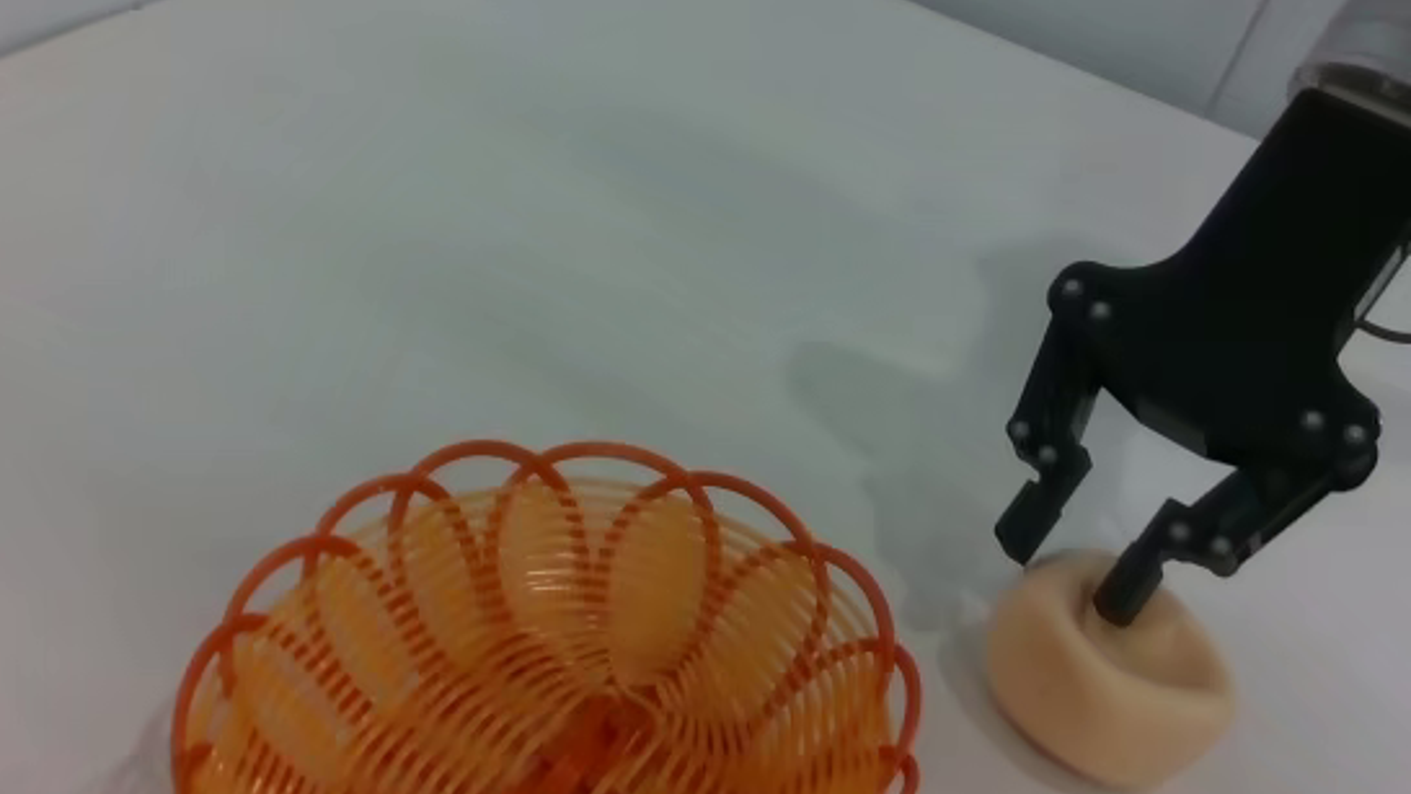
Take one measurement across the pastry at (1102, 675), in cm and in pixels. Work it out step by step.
True span ≈ 5.6 cm
Opposite edges: (1040, 748), (1174, 594)
Span in pixels = sqrt((1174 - 1040)^2 + (748 - 594)^2) = 204 px
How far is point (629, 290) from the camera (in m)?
0.54
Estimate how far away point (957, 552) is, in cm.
47.1
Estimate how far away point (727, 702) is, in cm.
35.7
